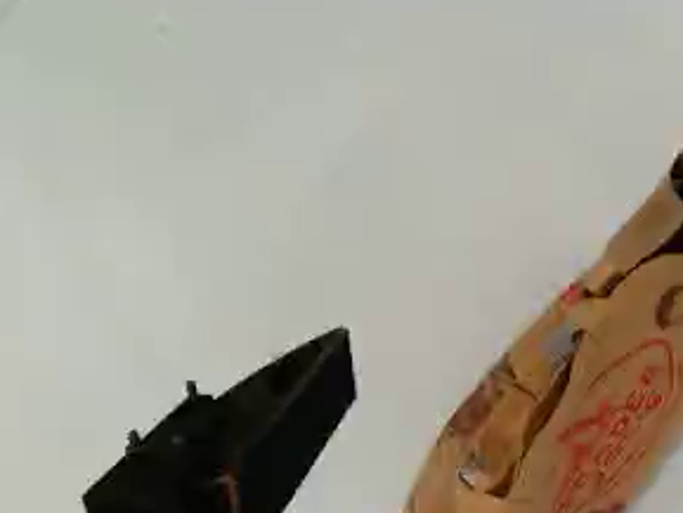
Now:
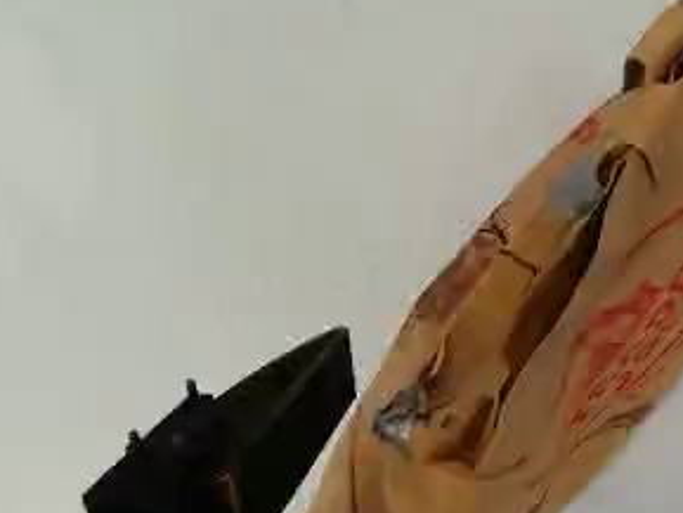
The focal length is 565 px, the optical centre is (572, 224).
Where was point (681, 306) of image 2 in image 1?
[635, 422]
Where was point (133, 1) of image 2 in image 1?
[255, 199]
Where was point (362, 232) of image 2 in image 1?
[410, 368]
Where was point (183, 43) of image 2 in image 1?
[288, 229]
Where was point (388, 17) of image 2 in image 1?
[436, 211]
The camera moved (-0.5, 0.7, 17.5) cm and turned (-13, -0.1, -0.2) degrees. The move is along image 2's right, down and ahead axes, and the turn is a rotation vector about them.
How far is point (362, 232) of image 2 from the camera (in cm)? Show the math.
Match in image 1: (410, 368)
Lens distortion: small
With the camera's turn undone = (410, 368) rotated by (13, 0.1, 0.2) degrees = (416, 236)
Shift in x = 416 - 362 = 54 px
Pixels from centre = 416 - 572 = -156 px
Depth = (focal length × move right - pixels from centre × move ahead) / shift = (565 × (-0.5) - (-156) × 17.5) / 54 = (-282.5 - (-2730)) / 54 = 2447.5 / 54 = 45.3 cm
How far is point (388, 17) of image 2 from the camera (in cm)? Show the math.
Match in image 1: (436, 211)
Lens distortion: small
With the camera's turn undone = (436, 211) rotated by (13, 0.1, 0.2) degrees = (433, 79)
Shift in y = 79 - 17 = 62 px
Pixels from centre = 79 - 224 = -145 px
Depth = (focal length × move down - pixels from centre × move ahead) / shift = (565 × 0.7 - (-145) × 17.5) / 62 = (395.5 - (-2537.5)) / 62 = 2933 / 62 = 47.3 cm
